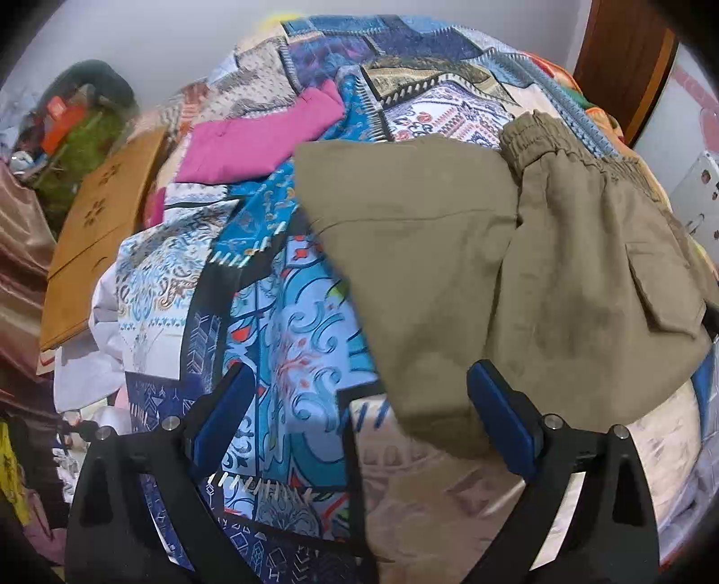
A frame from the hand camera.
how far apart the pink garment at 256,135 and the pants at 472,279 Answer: Approx. 0.366 metres.
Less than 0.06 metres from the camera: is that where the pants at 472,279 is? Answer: Nope.
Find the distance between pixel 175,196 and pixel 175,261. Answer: Approx. 0.112 metres.
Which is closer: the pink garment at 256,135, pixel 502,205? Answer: Pixel 502,205.
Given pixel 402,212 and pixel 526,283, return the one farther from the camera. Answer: Pixel 402,212.
